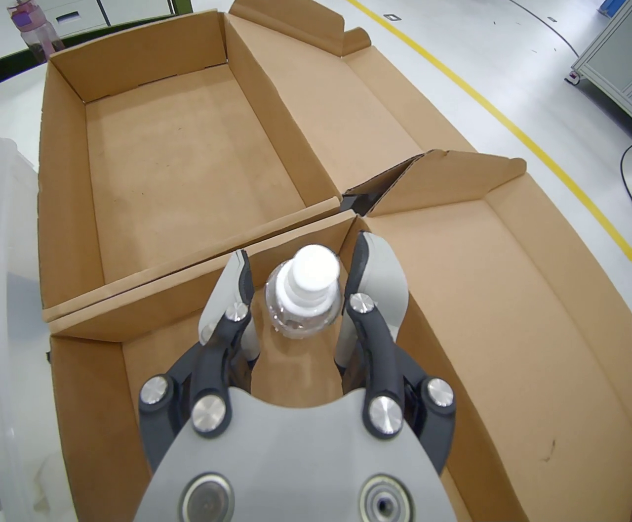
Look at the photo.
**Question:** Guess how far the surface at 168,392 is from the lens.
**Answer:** It's about 0.067 meters away.

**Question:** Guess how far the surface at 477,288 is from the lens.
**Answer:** It's about 0.180 meters away.

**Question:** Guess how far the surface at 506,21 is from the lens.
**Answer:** It's about 2.038 meters away.

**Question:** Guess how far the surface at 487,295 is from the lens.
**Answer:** It's about 0.182 meters away.

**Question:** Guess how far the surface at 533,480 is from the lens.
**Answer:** It's about 0.117 meters away.

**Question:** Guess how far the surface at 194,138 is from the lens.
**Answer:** It's about 0.279 meters away.

